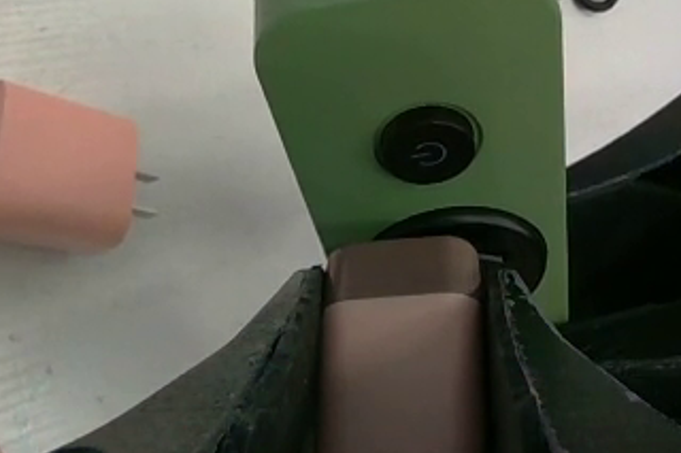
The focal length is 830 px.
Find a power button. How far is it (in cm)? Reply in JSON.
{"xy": [426, 145], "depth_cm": 13.1}
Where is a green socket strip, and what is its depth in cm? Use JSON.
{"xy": [407, 66], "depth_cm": 12.1}
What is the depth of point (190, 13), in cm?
30.6
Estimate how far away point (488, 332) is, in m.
0.120
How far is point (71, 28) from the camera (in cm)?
27.0
